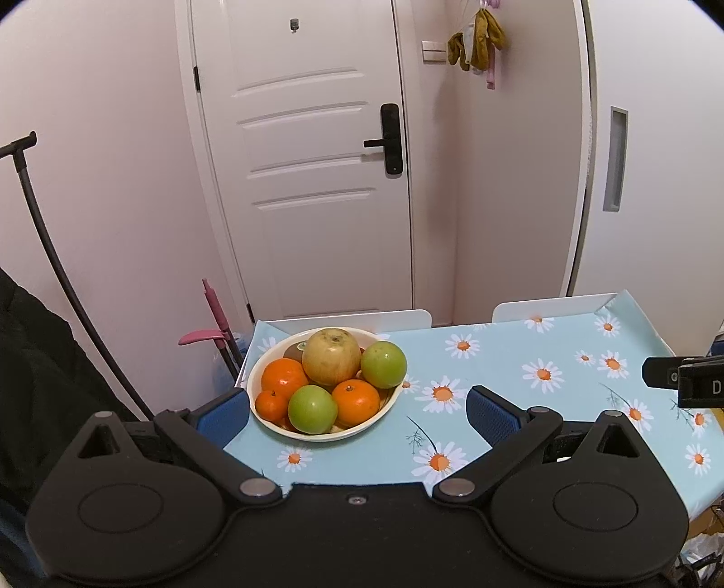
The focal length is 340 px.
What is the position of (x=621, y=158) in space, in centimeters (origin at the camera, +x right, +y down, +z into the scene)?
(47.6, -27.8, 42.0)

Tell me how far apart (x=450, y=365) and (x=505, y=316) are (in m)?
0.142

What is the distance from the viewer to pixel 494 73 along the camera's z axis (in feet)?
1.987

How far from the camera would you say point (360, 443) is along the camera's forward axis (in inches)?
14.42

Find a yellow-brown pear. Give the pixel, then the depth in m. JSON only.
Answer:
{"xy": [331, 356], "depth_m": 0.383}

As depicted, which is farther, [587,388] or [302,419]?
[587,388]

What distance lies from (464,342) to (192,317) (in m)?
0.984

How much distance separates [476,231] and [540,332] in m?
0.669

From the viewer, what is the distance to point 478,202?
1.008m

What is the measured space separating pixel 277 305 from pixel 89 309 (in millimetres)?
966

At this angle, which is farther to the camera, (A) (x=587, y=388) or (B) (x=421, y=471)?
(A) (x=587, y=388)

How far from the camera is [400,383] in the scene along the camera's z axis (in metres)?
0.389

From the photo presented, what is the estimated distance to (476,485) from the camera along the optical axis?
2.37 inches

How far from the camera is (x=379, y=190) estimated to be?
1.241 metres

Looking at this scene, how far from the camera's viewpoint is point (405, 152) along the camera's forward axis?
3.786 feet

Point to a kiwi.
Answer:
(295, 351)

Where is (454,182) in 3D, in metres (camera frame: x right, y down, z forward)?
(0.379, -0.512, 1.216)

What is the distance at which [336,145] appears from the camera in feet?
3.754

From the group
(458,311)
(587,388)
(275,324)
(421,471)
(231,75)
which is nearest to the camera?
(421,471)

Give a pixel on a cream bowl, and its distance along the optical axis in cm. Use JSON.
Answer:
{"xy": [276, 423], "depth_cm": 37.3}
